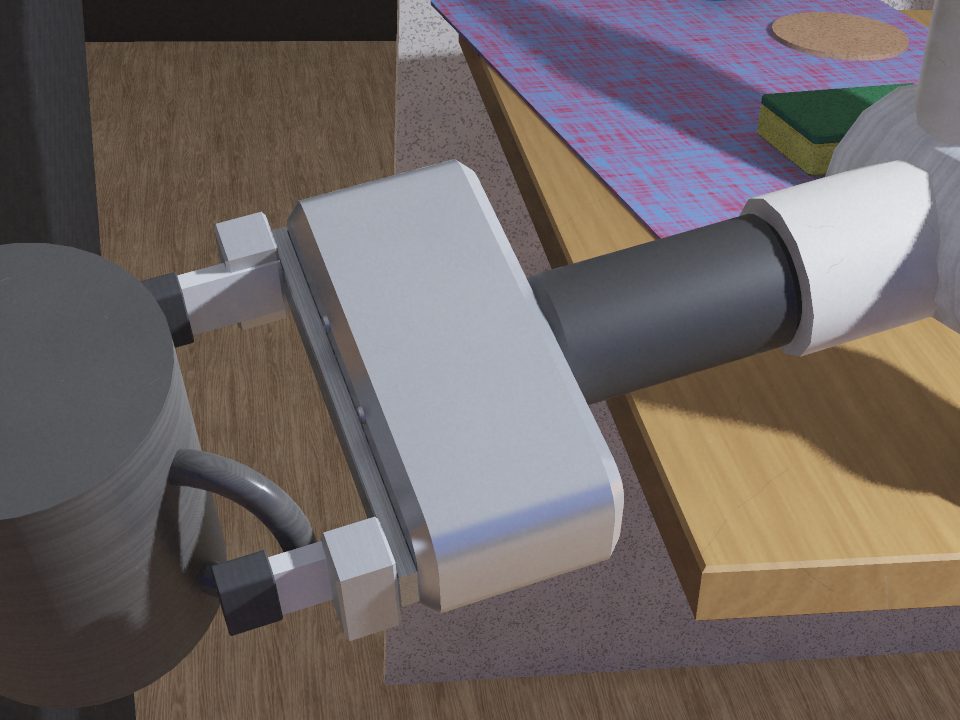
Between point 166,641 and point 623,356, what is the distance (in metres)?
0.156

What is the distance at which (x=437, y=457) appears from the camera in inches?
17.45

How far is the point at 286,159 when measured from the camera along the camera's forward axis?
3.412 m

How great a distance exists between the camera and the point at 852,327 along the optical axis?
49.7cm

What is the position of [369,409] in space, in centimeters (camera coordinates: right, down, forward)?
(-3.1, 1.4, 45.6)

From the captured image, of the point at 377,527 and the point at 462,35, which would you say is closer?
the point at 377,527

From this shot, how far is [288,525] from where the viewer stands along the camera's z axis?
17.27 inches

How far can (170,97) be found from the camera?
3.693m

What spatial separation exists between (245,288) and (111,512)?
108 millimetres

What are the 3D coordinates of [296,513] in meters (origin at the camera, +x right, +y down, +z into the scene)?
(-0.049, 0.041, 0.440)

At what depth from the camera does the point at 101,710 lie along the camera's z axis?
3.900 feet

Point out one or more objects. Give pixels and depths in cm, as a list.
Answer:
- coaster (840, 36): 121.5 cm

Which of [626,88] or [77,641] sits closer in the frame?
[77,641]

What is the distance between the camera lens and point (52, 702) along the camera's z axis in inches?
18.88

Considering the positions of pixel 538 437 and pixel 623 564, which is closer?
pixel 538 437

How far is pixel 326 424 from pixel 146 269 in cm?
61.9

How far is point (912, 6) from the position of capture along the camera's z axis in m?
1.661
